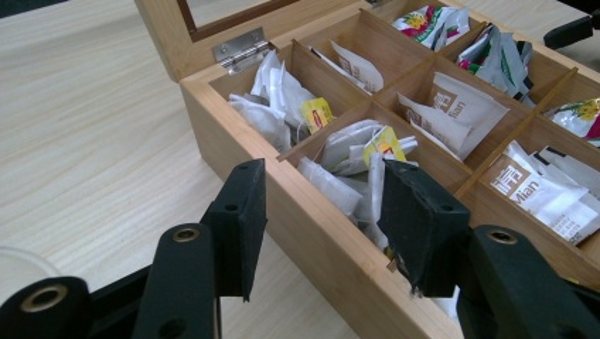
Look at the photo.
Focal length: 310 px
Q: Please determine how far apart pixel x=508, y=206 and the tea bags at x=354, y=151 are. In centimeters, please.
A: 7.9
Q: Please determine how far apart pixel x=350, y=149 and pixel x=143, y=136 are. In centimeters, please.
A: 17.5
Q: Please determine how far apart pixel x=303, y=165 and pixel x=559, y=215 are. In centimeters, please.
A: 15.1
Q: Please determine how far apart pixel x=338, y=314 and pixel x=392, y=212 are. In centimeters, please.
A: 11.4
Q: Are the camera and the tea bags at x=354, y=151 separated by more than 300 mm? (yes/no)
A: No
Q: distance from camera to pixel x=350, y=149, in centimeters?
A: 15.8
